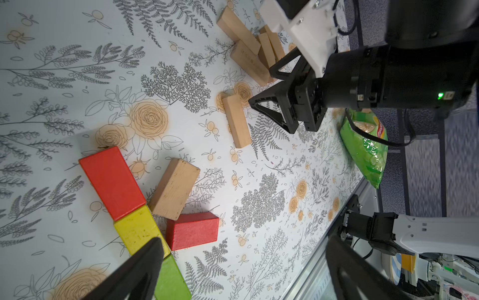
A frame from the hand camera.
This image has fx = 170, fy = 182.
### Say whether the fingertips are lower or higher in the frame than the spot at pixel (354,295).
Higher.

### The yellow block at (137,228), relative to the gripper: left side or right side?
left

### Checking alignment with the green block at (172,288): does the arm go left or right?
left

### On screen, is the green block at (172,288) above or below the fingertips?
Below.

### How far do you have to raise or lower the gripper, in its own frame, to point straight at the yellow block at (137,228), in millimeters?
51 down

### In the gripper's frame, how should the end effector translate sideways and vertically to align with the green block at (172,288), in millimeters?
76 left, 121 down

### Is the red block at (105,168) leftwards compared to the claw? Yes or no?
Yes.

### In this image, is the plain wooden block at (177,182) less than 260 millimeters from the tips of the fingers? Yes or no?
Yes.

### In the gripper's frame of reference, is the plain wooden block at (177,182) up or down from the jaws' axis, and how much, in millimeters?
28 down

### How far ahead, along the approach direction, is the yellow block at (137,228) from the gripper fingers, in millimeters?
51

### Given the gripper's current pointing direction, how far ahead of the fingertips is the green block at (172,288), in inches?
1.5

